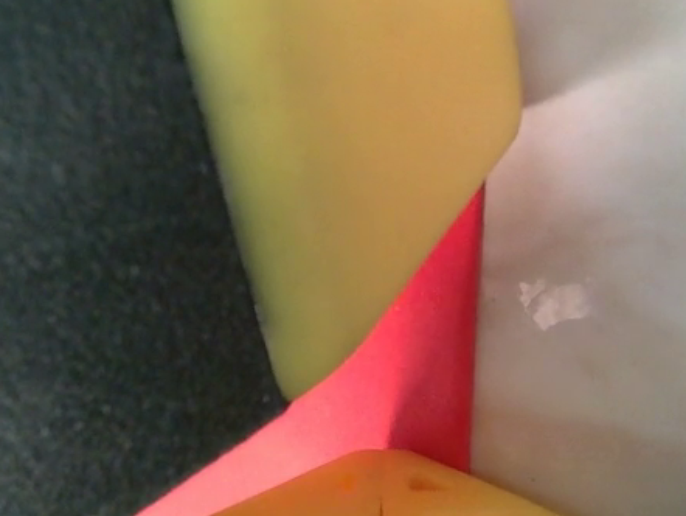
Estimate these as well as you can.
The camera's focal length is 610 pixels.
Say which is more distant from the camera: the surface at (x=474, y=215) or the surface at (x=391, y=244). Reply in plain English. Farther: the surface at (x=474, y=215)
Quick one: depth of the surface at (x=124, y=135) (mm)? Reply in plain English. Maybe 32 millimetres.
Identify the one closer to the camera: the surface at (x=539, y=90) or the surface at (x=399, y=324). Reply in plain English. The nearer one is the surface at (x=539, y=90).
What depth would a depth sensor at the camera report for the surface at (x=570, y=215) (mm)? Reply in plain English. It's roughly 63 millimetres from the lens.
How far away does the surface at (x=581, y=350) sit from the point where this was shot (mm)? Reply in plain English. About 65 millimetres from the camera.
